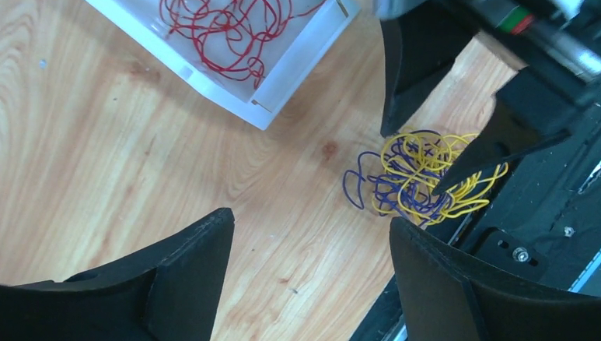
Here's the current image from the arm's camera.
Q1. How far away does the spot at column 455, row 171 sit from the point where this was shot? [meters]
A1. approximately 0.180m

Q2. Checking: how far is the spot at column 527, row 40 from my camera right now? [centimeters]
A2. approximately 10.4cm

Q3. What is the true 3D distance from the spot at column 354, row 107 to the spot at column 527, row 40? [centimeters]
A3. approximately 18.7cm

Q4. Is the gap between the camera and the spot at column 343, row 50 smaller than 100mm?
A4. nope

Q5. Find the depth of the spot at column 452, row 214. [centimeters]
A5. approximately 30.7cm

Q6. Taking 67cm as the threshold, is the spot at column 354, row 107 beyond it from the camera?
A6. nope

